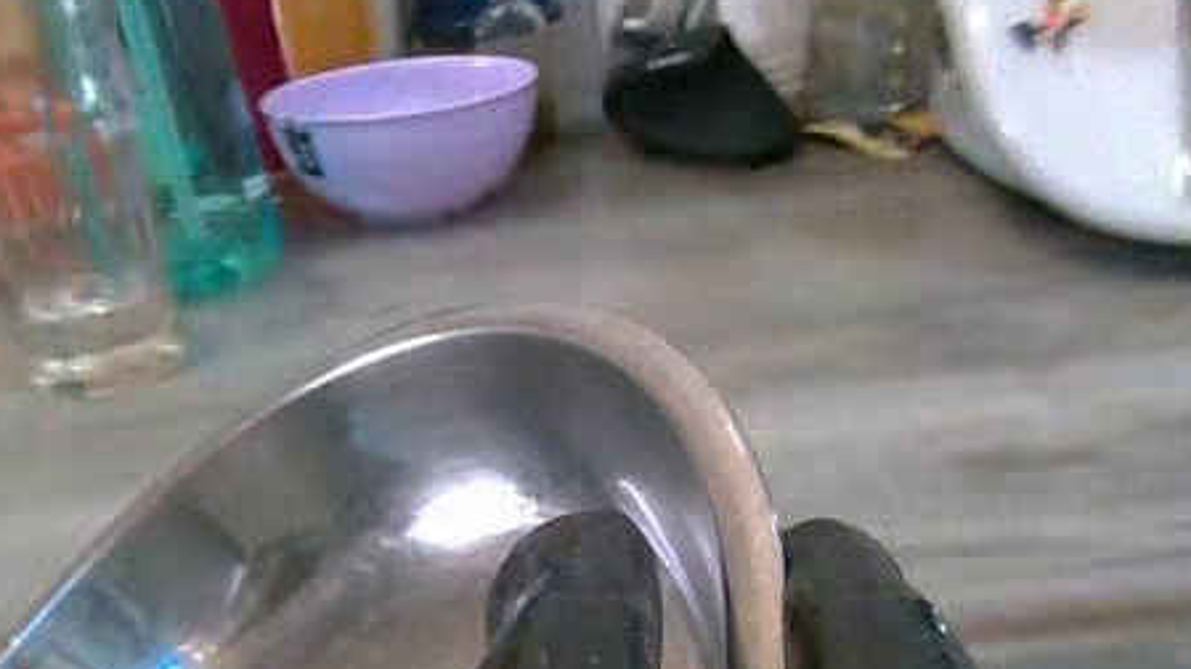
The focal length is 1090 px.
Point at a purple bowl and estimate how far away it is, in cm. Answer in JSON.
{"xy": [401, 142], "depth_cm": 50.3}
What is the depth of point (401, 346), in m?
0.17
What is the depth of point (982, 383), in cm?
34.4
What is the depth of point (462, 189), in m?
0.53
